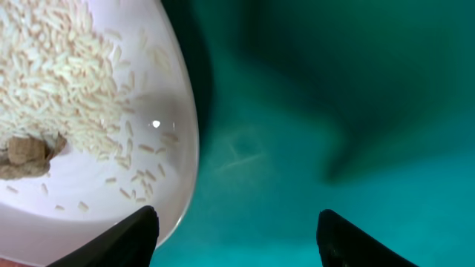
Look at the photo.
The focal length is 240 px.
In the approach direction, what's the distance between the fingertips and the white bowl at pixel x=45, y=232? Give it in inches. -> Approximately 1.1 in.
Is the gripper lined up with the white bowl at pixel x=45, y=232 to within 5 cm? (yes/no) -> No.
